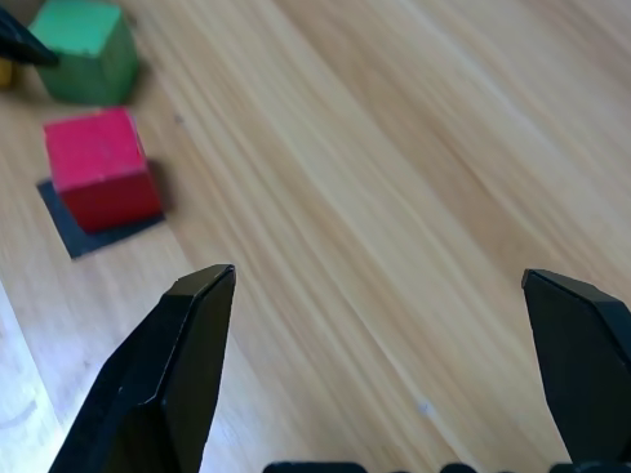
Q1. If the robot turned its wrist camera as little as possible so that the green block at (87, 31) ended up dead centre, would it turn right or left?
A1. left

Q2. If pixel rows were numbered from the bottom of the photo upward, which of the green block at (87, 31) or the red block at (101, 175) would sit on a lower-numbered row?
A2. the red block

